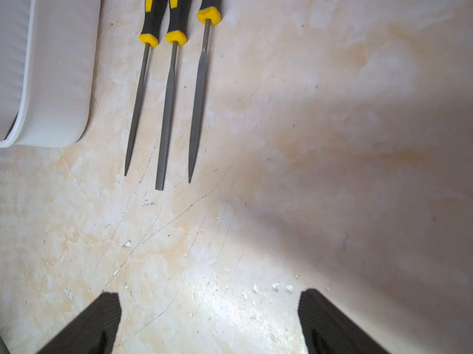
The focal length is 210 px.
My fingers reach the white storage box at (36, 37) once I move 5.8 in to the left, 4.5 in up and 6.0 in forward.
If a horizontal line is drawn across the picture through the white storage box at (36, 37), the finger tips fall below it.
